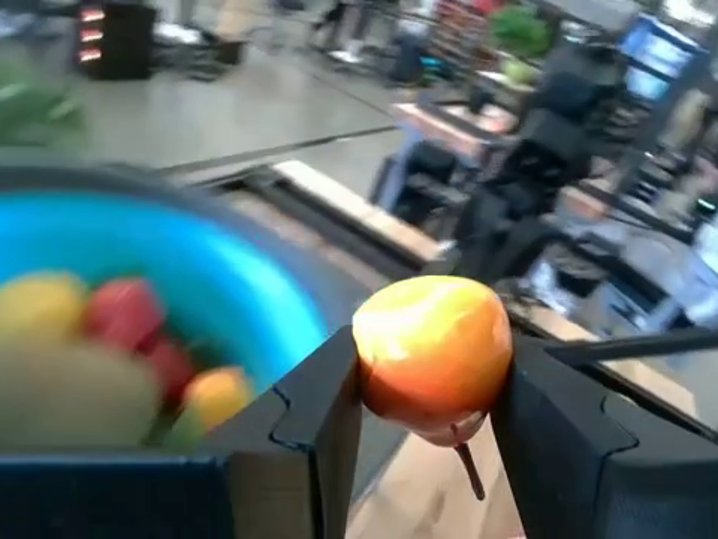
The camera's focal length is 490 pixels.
[request] I need to know which of the small orange fruit at (431, 355) and the point at (711, 132) is farther from the camera.
[reply] The point at (711, 132)
[request] Is the point at (240, 333) nearer to the point the photo was taken from than the point at (682, 228)? Write 1 for yes and 0 for no.
[reply] 1
[request] What is the Euclidean distance between the point at (682, 228) and the point at (483, 322)? Measure in metres. Roughly is fine.
[reply] 2.1 m
[request] Which is at a greater distance from the camera, the point at (418, 26) or the point at (483, 322)?
[reply] The point at (418, 26)
[request] What is the distance between the camera and the point at (696, 225)? Measure in metres. Roughly is fine.
[reply] 1.8 m
[request] I want to know how far the point at (696, 225) is from the small orange fruit at (431, 355). Measure in metres. Roughly is fine.
[reply] 2.2 m
